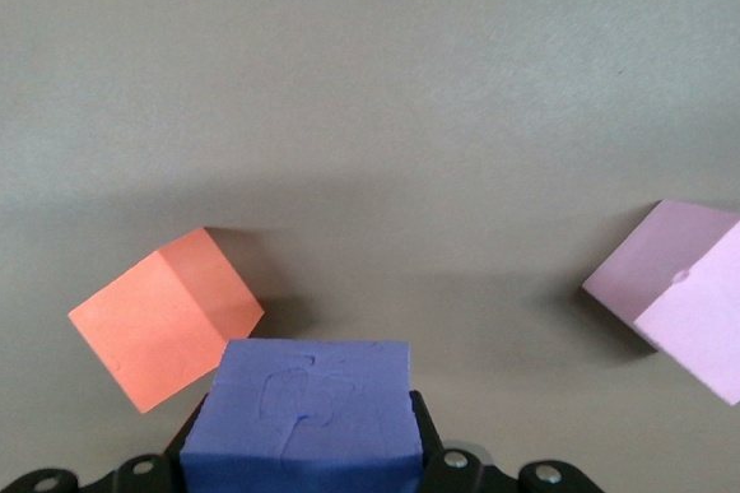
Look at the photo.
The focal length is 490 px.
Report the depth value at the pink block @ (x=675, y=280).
205 mm
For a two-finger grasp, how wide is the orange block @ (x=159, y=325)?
80 mm
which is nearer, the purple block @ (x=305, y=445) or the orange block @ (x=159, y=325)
The purple block
